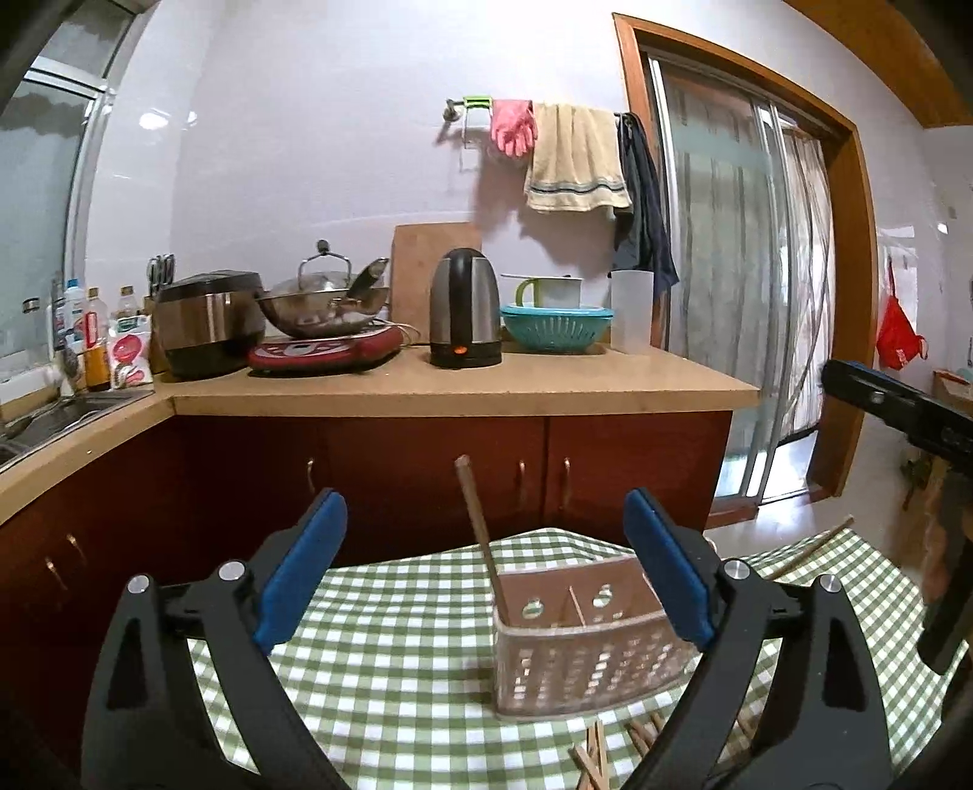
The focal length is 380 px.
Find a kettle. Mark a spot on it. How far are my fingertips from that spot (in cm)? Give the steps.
Where the fingertips would meet: pixel (484, 489), depth ≈ 13.1 cm
Kettle: pixel (464, 307), depth ≈ 68.3 cm
Ahead = object depth − fingertip depth = 68.3 − 13.1 = 55.2 cm
Right of the fingertips ≈ -3.9 cm
Down from the fingertips ≈ -19.3 cm
Distance = √(ahead² + right² + down²) = √(55.2² + (-3.9)² + (-19.3)²) = 58.6 cm
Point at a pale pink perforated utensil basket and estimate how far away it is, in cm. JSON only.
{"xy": [578, 643], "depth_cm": 19.5}
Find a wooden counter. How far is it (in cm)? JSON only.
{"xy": [455, 382], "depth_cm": 62.2}
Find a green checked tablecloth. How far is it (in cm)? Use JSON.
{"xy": [388, 657], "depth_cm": 29.8}
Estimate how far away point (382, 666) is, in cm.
28.6
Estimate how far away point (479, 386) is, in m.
0.593
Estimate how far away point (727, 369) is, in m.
1.424
